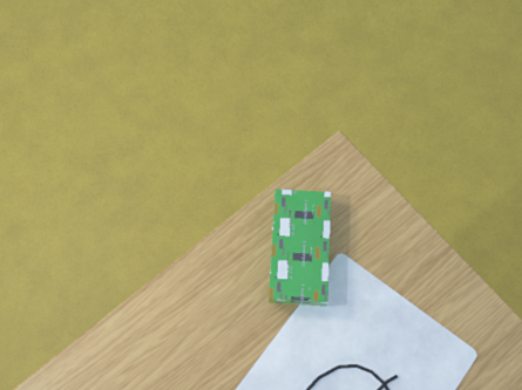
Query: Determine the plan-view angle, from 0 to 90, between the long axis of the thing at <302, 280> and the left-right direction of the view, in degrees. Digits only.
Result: 86
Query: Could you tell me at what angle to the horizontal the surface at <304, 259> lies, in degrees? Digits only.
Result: 0
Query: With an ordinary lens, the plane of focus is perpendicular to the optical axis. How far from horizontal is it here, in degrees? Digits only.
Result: 19
